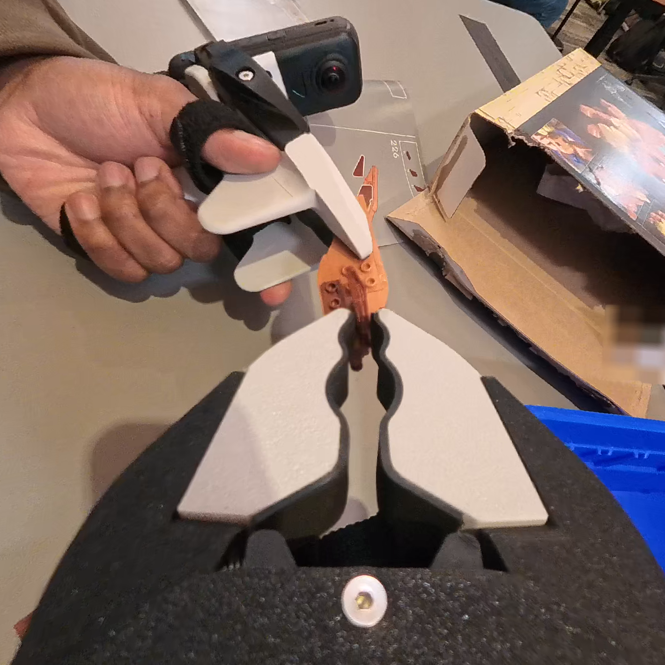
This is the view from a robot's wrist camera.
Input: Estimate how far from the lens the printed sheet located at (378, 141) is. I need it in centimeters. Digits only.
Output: 32.4
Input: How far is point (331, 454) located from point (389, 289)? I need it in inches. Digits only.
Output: 8.7
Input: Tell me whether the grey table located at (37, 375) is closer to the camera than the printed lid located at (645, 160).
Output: yes
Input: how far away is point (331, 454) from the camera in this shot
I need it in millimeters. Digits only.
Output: 74
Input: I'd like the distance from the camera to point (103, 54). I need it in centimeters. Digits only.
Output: 26.6
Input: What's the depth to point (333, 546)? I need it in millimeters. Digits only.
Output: 193
